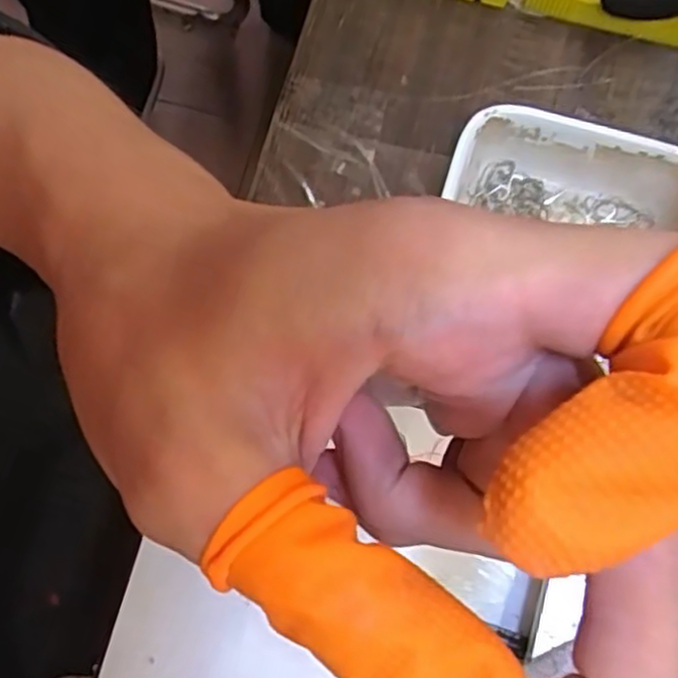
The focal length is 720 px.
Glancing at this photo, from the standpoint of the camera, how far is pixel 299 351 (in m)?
0.10

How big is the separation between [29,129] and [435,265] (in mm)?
109

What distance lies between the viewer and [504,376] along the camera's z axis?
100mm

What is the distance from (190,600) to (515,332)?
0.17 meters

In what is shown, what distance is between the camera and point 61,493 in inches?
14.42

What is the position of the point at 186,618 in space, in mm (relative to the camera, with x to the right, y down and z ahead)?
(-48, 89, 226)

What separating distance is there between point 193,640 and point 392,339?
171 millimetres

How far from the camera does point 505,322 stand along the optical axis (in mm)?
90

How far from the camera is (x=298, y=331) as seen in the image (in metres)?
0.10

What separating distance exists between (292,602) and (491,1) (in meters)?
0.25

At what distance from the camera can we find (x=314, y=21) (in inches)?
11.01

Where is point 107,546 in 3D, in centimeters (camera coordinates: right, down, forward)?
(-11.9, 10.8, 37.1)

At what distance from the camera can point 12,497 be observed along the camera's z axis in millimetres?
356

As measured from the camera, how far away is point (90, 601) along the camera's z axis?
36.4 centimetres

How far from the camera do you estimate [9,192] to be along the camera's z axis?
0.16 meters

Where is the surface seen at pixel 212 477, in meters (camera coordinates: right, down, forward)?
(-0.018, 0.020, 0.101)
